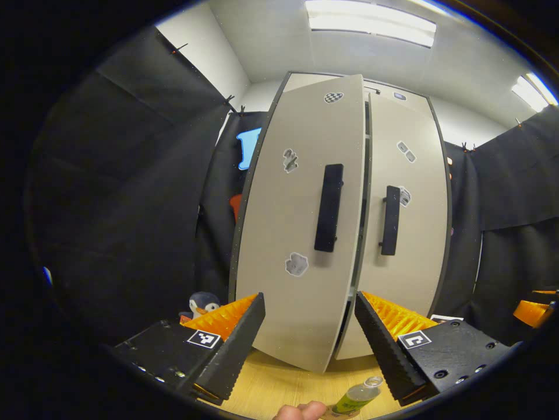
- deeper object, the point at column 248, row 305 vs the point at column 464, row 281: the point at column 464, row 281
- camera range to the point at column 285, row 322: 12.6 inches
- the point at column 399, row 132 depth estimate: 12.6 inches
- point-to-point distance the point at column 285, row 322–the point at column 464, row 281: 45.0 inches
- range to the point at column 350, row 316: 10.9 inches
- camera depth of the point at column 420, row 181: 12.2 inches
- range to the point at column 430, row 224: 11.9 inches
